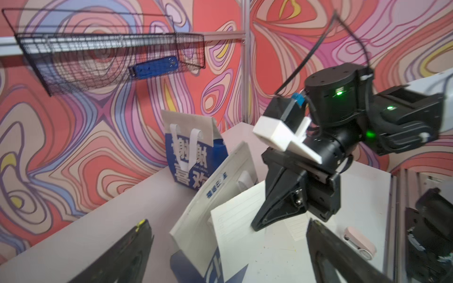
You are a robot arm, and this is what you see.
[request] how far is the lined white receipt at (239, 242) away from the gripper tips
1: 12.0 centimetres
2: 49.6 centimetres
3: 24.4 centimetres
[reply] 1
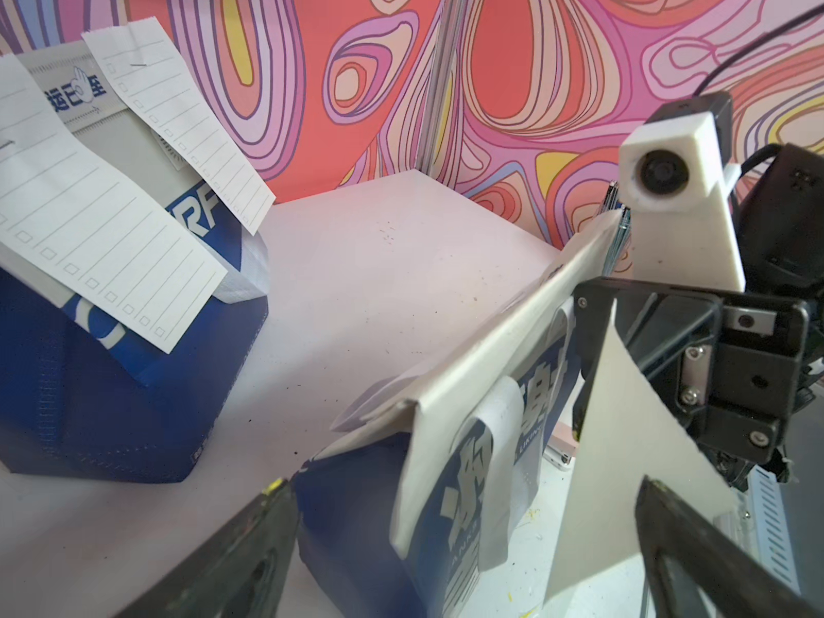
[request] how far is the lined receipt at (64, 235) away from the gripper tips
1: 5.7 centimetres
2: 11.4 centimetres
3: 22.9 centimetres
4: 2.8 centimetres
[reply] 3
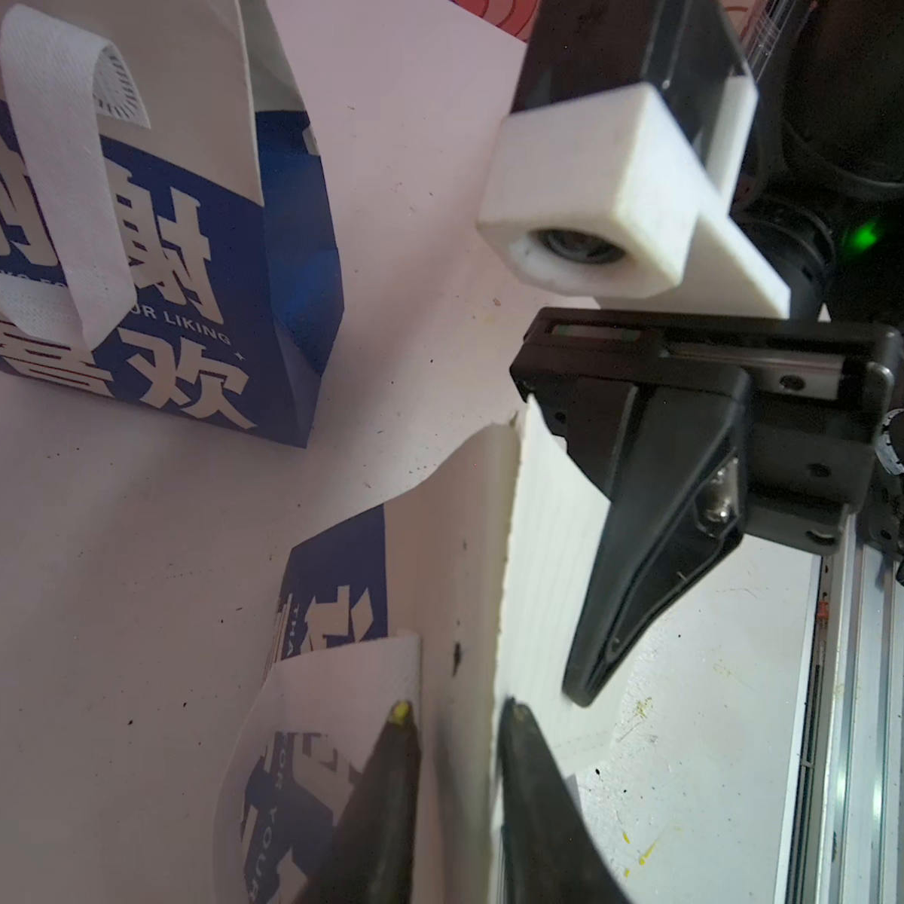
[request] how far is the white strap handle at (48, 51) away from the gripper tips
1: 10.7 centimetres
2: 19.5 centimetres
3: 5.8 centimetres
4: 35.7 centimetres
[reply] 2
